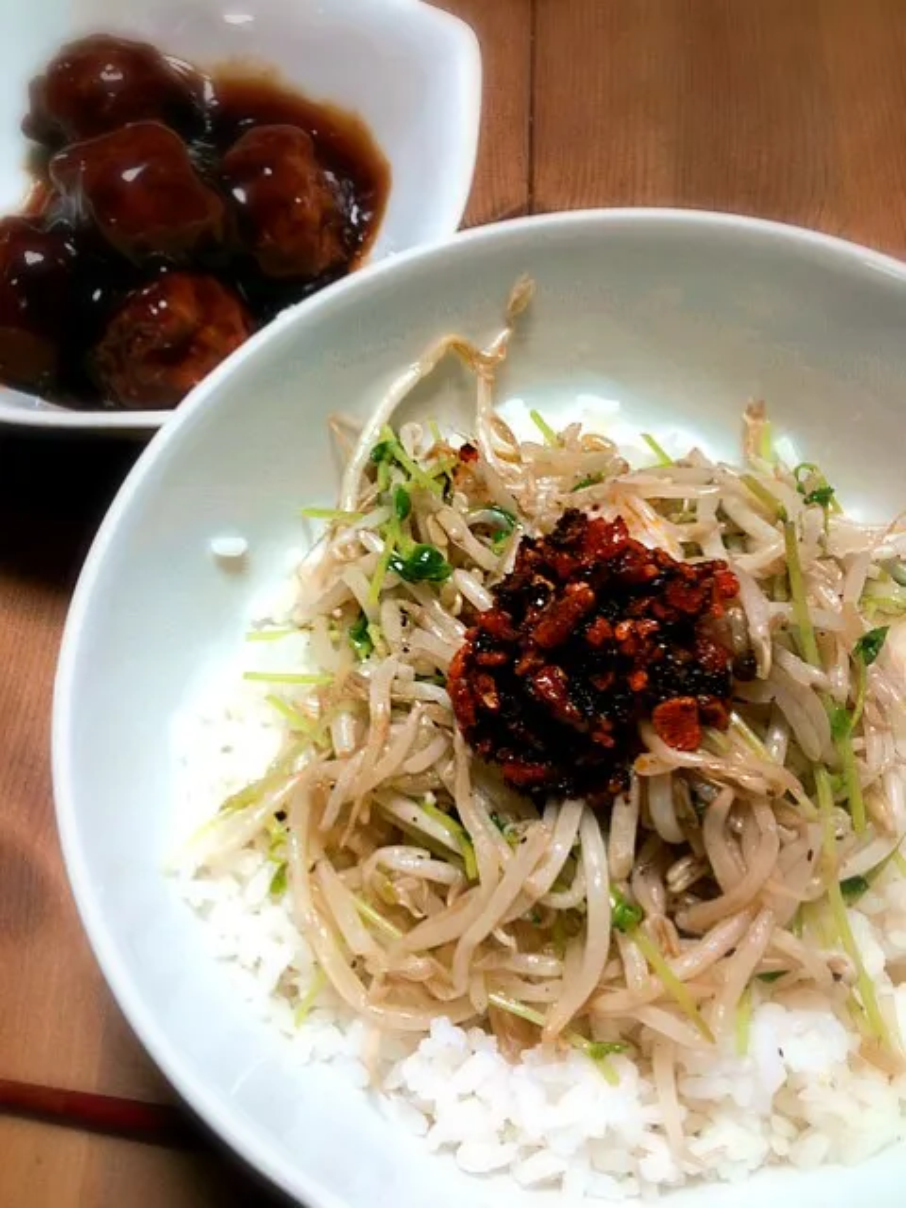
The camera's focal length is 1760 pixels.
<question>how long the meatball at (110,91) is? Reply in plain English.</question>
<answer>My estimate is 0.034m.</answer>
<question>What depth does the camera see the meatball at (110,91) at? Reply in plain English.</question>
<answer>Around 0.343m.</answer>
